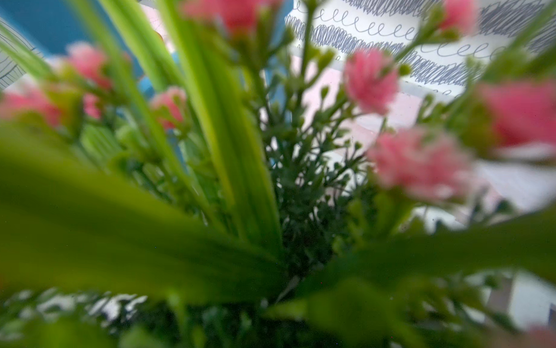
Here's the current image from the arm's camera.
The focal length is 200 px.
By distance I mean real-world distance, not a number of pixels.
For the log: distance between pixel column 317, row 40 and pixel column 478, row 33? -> 0.172m
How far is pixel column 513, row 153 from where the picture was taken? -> 0.061m
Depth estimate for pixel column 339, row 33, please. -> 0.262m
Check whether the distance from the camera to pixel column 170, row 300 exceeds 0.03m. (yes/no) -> Yes
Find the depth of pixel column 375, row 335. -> 0.062m
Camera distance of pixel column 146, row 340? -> 0.065m
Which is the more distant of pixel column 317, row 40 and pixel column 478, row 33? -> Pixel column 317, row 40
